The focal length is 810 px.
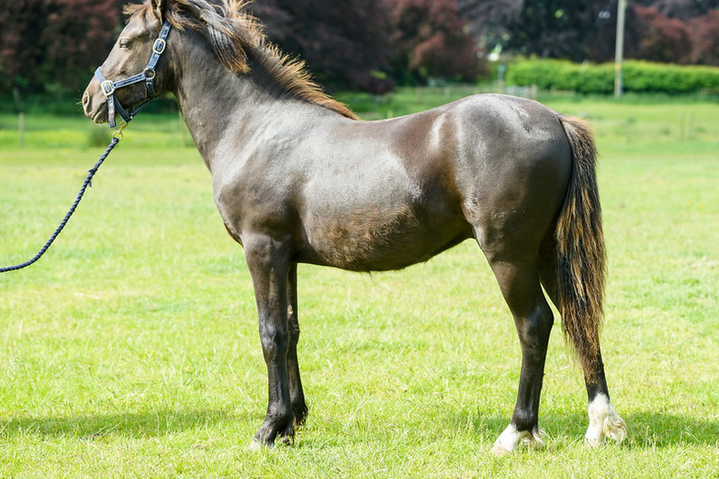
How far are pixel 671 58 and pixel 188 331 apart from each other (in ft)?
203

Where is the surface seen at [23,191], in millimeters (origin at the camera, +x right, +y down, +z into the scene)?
(-6360, -913, 15363)

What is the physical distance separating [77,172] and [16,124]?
1412cm

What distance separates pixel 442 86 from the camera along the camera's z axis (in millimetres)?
51503

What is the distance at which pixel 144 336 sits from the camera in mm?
6860

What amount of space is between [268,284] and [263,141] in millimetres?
834

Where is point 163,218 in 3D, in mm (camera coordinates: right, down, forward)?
(-3027, -320, 12561)

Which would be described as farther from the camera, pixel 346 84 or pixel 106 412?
pixel 346 84

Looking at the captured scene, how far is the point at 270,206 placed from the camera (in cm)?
453

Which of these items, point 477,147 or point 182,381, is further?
point 182,381

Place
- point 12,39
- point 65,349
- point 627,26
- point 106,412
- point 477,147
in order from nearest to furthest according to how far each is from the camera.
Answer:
point 477,147, point 106,412, point 65,349, point 12,39, point 627,26

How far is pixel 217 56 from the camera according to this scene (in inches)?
192

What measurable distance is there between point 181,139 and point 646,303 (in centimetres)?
2311

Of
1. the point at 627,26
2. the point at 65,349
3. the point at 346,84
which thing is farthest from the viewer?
the point at 627,26

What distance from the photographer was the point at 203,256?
10.0 metres

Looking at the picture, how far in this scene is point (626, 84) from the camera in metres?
54.1

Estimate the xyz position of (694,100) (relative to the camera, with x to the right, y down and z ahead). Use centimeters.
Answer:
(2130, -884, 5143)

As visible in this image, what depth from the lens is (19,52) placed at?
33.5 meters

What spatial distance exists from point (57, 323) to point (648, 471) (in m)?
5.17

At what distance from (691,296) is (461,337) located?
9.31 feet

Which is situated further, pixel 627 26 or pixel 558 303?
pixel 627 26

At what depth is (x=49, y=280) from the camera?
29.1ft

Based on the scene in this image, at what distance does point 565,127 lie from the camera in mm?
4348
